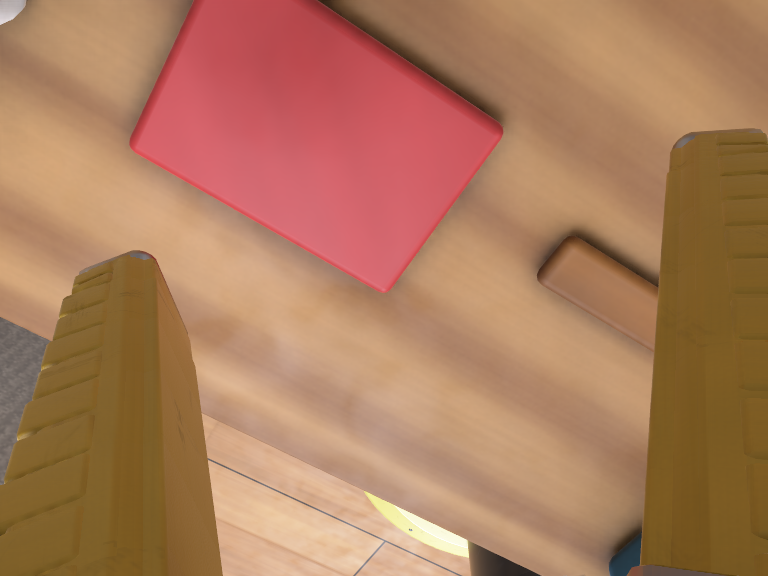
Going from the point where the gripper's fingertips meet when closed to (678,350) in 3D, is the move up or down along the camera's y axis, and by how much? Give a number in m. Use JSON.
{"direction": "down", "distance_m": 0.018}

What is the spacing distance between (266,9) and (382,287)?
0.10m

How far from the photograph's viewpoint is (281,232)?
242 millimetres

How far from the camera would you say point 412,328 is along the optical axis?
268 millimetres

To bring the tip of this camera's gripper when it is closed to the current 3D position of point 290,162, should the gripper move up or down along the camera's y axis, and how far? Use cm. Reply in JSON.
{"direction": "up", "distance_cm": 3.2}

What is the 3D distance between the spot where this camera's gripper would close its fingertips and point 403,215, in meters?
0.07

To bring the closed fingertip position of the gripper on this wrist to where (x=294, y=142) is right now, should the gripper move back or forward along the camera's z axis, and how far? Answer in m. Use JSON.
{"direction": "forward", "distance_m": 0.058}

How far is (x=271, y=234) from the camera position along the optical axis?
0.25 m

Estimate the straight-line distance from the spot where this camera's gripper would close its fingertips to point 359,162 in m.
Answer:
0.07

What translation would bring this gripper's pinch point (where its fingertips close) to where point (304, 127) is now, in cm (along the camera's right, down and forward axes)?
(-3.2, -4.2, 5.5)

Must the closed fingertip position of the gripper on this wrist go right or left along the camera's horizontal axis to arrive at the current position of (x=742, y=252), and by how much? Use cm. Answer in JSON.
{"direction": "right", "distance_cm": 4.7}

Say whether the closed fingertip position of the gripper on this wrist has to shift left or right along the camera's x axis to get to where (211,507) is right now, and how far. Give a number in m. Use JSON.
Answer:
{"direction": "left", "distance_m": 0.036}

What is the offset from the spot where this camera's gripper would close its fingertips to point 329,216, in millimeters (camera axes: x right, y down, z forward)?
(-25, -15, 70)

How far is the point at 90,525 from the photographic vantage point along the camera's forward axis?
0.272 ft

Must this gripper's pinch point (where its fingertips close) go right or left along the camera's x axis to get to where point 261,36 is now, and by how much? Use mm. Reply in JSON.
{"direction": "left", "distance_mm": 44}

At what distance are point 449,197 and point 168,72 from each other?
3.92 inches

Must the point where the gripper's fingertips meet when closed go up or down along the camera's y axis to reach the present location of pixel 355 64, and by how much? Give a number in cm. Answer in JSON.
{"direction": "up", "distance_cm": 6.0}

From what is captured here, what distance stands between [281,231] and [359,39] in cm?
7.1

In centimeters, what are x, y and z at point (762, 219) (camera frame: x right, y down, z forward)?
(6.0, -1.1, 10.8)

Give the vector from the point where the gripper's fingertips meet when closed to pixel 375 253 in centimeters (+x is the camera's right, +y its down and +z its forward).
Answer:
(-1.0, -0.2, 7.6)
